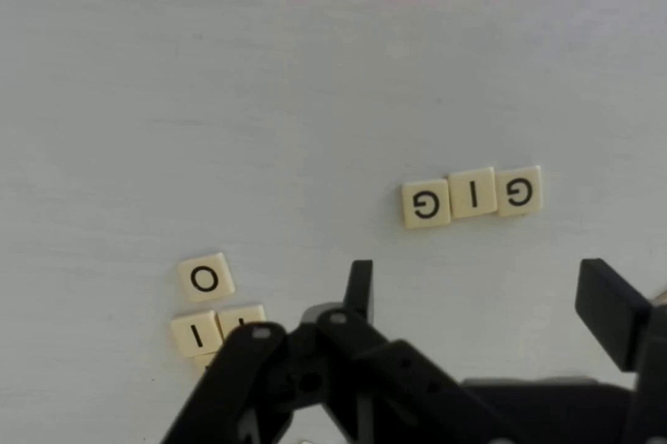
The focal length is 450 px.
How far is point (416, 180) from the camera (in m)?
0.182
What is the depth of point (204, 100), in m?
0.166
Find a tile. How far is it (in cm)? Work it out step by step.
Location: (204, 272)
Opposite edges: (182, 284), (229, 272)
Apparent span = sqrt((229 - 182)**2 + (284 - 272)**2) = 49 px
True span ~ 1.9 cm
Depth = focal length * true span / apparent span = 450 * 1.9 / 49 = 17.4 cm
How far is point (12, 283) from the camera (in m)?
0.182
